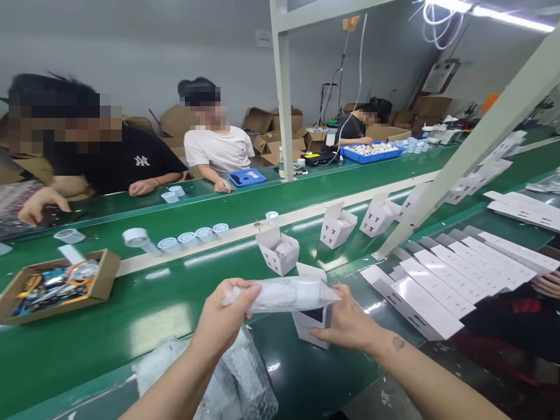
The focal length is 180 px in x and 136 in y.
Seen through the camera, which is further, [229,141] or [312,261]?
[229,141]

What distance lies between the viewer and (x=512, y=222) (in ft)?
2.47

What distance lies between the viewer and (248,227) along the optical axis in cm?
79.0

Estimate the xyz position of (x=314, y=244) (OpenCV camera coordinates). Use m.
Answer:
(0.157, 0.207, 0.823)

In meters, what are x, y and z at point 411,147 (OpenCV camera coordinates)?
(1.115, -0.699, 1.446)

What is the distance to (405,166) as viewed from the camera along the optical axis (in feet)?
4.66

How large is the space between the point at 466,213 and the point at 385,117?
3.867 ft

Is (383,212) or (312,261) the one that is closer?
(383,212)

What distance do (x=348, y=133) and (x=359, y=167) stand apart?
1.343ft

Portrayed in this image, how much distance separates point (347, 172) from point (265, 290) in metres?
1.35

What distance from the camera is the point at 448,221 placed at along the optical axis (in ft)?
2.50

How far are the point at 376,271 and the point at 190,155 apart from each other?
4.141ft

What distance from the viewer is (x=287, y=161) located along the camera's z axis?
3.253 feet

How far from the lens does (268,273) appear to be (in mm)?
793

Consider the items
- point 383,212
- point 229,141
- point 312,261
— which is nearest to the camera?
point 383,212

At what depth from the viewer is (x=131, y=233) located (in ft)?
2.04

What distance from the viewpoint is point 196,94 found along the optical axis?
3.212 feet

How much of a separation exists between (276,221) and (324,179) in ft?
2.99

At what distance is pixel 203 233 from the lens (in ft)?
2.38

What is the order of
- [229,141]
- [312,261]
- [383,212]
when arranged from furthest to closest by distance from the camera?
[229,141], [312,261], [383,212]

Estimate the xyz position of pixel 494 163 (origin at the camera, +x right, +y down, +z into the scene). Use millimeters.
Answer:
(1108, -318, 829)

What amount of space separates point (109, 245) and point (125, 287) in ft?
0.83
